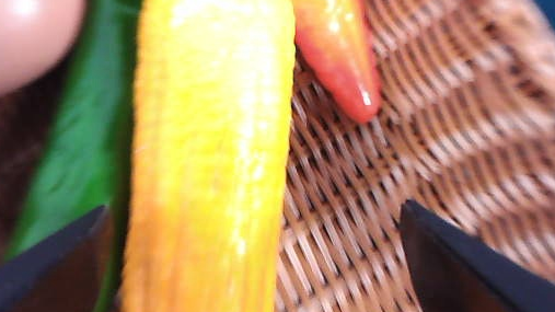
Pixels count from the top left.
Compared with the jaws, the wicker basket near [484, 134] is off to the right.
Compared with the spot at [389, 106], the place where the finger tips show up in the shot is lower.
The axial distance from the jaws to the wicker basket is 38 mm.
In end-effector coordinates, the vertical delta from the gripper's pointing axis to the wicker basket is 5 mm up.
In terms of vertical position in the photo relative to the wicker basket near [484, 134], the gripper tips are further down.
